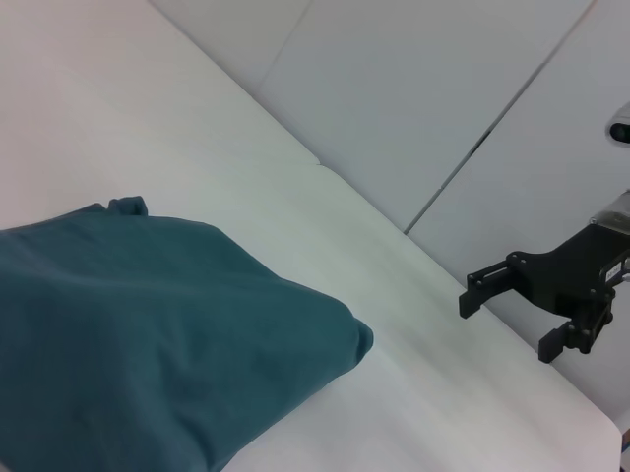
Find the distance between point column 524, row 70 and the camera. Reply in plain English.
Depth: 84.1 centimeters.
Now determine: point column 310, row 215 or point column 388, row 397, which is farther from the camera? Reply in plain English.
I'd go with point column 310, row 215.
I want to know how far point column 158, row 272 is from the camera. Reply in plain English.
The camera is 43.4 centimeters from point column 158, row 272.
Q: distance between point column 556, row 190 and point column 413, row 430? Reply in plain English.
They're about 48.4 centimeters apart.
